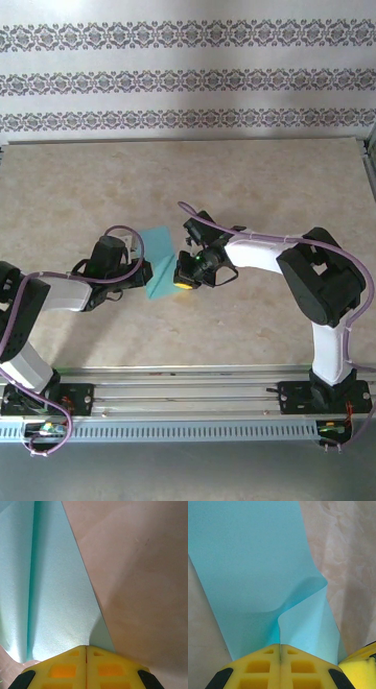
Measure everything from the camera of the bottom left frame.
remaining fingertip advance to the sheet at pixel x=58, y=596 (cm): 0.7
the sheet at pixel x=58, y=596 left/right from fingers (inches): 0.6 left
